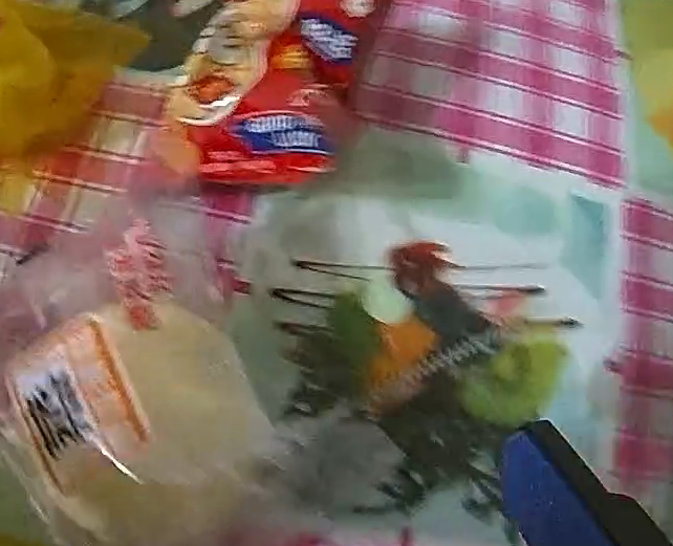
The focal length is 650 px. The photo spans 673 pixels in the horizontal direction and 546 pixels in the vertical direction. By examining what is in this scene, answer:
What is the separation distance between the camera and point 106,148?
0.194 m

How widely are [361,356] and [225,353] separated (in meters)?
0.063

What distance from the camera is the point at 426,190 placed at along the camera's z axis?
204mm

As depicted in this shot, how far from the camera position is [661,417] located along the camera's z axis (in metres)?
0.188

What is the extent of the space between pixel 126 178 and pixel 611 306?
16.1cm

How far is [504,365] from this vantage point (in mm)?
187

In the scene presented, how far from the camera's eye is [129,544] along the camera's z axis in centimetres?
11.7

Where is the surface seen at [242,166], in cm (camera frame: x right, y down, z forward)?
(-2.3, -2.7, 16.0)

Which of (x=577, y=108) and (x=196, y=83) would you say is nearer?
(x=196, y=83)

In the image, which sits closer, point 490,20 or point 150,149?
point 150,149

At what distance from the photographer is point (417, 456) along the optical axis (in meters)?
0.174

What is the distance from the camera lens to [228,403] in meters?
0.124

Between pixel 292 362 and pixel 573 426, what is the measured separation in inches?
3.45

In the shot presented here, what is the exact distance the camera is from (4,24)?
15.1 centimetres

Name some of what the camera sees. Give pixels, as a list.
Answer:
- clear-wrapped bun (133, 429)

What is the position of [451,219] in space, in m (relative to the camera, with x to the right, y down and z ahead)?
(0.036, -0.016, 0.201)

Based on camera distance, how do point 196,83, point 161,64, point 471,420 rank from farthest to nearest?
point 161,64 → point 471,420 → point 196,83

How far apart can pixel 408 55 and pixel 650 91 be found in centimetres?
10.2
